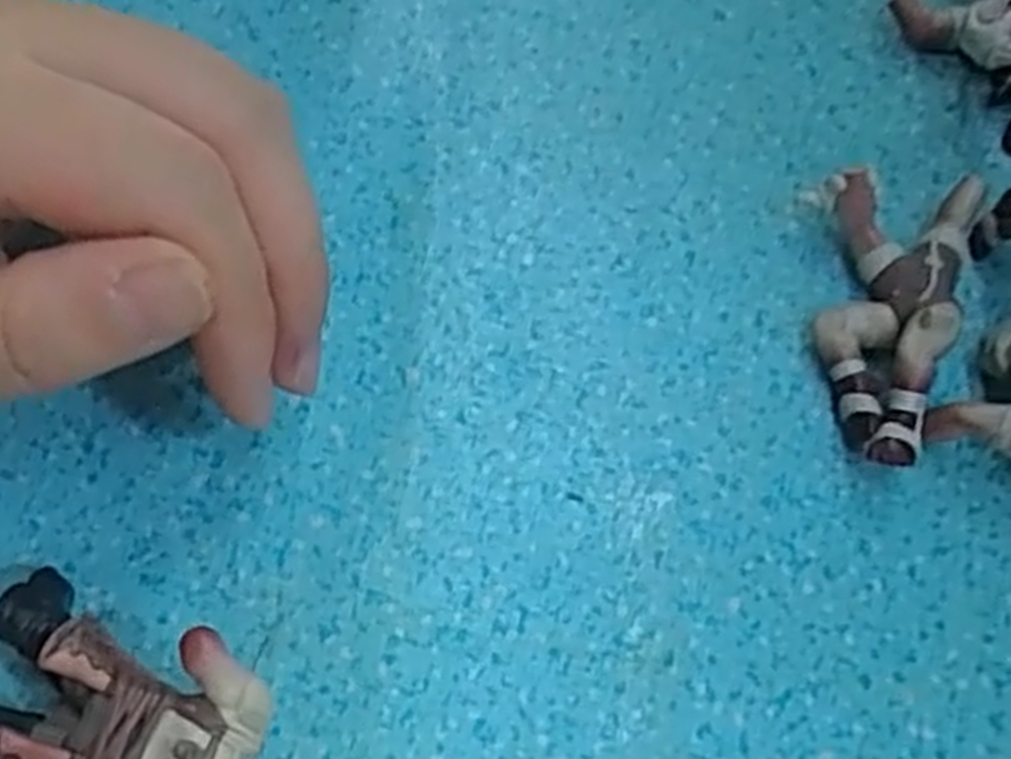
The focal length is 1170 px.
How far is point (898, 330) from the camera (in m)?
0.21
